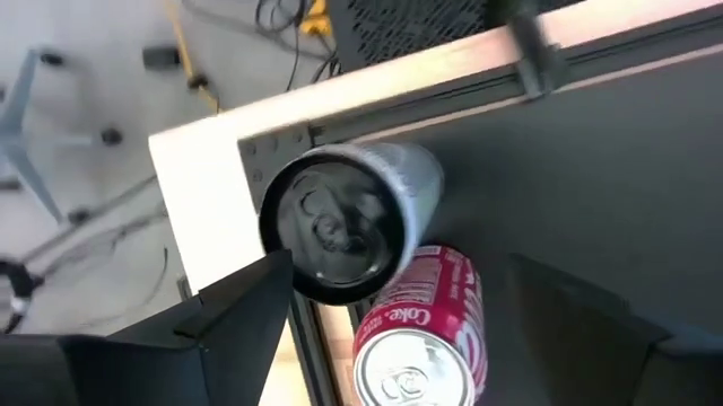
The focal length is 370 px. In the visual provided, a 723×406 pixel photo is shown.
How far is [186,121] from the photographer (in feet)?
4.203

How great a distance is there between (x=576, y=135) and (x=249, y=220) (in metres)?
0.250

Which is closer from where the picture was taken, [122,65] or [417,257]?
[417,257]

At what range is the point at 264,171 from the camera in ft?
0.908

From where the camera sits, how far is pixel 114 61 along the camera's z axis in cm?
133.1

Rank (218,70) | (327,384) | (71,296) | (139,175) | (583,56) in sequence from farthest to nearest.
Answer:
(71,296) → (139,175) → (218,70) → (327,384) → (583,56)

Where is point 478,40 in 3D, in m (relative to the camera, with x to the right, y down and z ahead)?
(0.075, -0.111, 0.242)

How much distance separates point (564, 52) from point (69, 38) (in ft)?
5.846

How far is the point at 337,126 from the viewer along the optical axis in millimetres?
264

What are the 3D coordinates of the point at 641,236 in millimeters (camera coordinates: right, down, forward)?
(179, 20, 235)

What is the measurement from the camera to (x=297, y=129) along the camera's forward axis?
265mm

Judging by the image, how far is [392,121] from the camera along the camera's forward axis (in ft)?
0.835

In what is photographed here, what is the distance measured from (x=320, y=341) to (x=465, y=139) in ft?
0.638

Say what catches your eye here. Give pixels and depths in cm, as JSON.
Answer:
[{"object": "silver can", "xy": [351, 220], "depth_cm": 11.9}]

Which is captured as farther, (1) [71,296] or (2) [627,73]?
(1) [71,296]

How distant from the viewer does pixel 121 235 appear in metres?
1.432

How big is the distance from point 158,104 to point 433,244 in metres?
1.362

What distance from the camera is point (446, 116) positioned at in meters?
0.254
